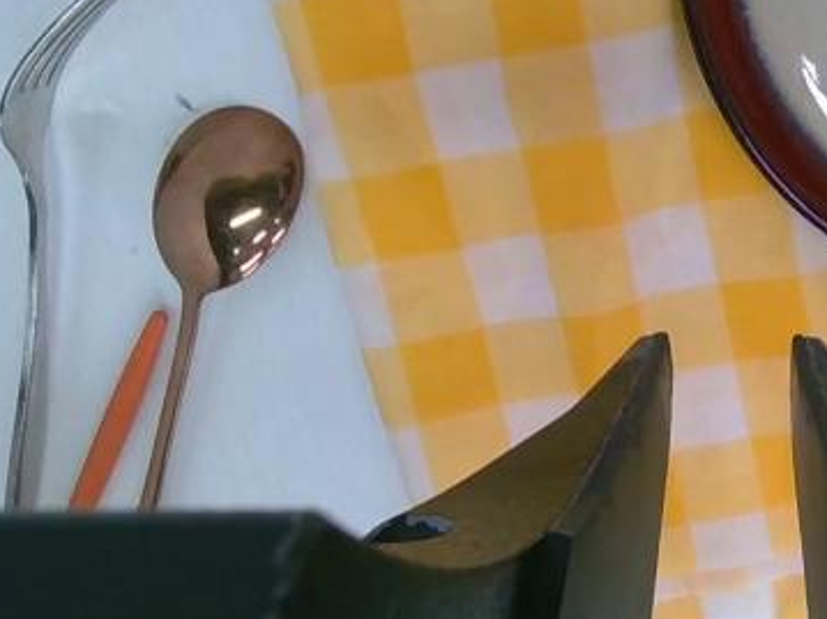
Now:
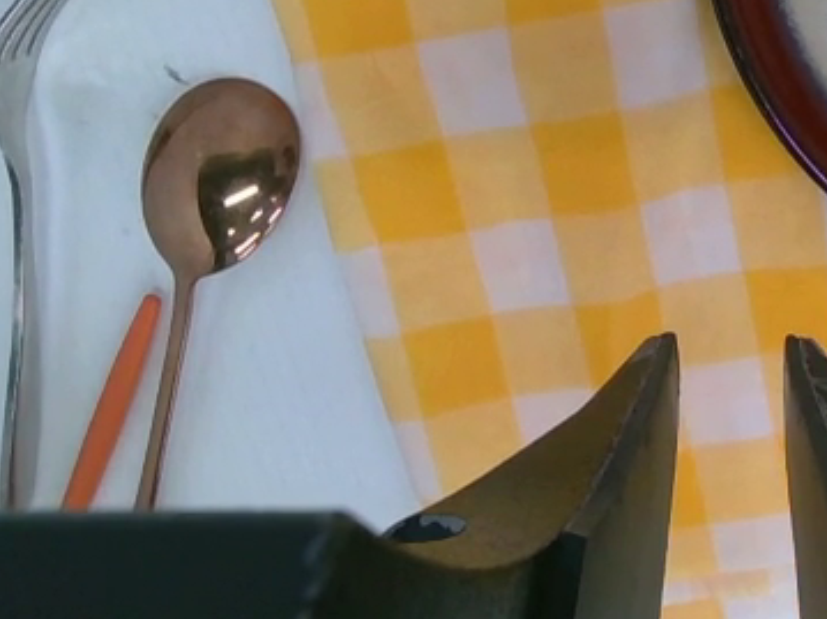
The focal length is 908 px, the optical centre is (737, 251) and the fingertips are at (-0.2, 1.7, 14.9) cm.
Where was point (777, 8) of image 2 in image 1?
[748, 39]
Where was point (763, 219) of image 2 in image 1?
[737, 235]
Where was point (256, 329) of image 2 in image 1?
[258, 342]
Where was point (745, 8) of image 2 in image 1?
[719, 38]
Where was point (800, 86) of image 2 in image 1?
[770, 110]
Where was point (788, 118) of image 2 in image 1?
[760, 140]
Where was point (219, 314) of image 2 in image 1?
[224, 328]
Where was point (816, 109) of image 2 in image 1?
[785, 132]
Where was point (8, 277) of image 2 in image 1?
[21, 294]
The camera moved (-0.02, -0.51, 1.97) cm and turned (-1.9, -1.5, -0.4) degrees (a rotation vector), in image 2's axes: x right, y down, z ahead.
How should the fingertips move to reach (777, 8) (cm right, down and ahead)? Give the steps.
Same point in image 1: (748, 39)
Lens distortion: small
With the camera's turn undone = (748, 39) rotated by (1.9, 1.5, 0.4) degrees = (774, 7)
Disparity in x = 774 - 777 = -3 px, too small to triangulate
Depth ≈ 22.2 cm
Right of the camera = (x - centre x) · depth / focal length = (777 - 737) · 22.2 / 908 = 1.0 cm
Down from the camera = (y - centre y) · depth / focal length = (8 - 251) · 22.2 / 908 = -5.9 cm
Offset = (right, down, depth) - fingertips = (1.0, -5.9, 22.2) - (-0.2, 1.7, 14.9) = (1.2, -7.6, 7.3) cm
Would closing now pinch that exact spot? no
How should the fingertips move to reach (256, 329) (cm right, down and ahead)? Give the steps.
Same point in image 1: (258, 342)
Lens distortion: small
With the camera's turn undone = (258, 342) rotated by (1.9, 1.5, 0.4) degrees = (289, 307)
Disparity in x = 289 - 256 = 33 px
Pixels from centre = 289 - 737 = -448 px
Depth = (focal length · move right - pixels from centre · move ahead) / disparity = (908 · (-0.02) - (-448) · 1.97) / 33 = (-18.16 - (-882.56)) / 33 = 864.4 / 33 = 26.2 cm
Right of the camera = (x - centre x) · depth / focal length = (256 - 737) · 26.2 / 908 = -13.9 cm
Down from the camera = (y - centre y) · depth / focal length = (329 - 251) · 26.2 / 908 = 2.3 cm
Offset = (right, down, depth) - fingertips = (-13.9, 2.3, 26.2) - (-0.2, 1.7, 14.9) = (-13.7, 0.6, 11.3) cm
Would closing now pinch that exact spot? no
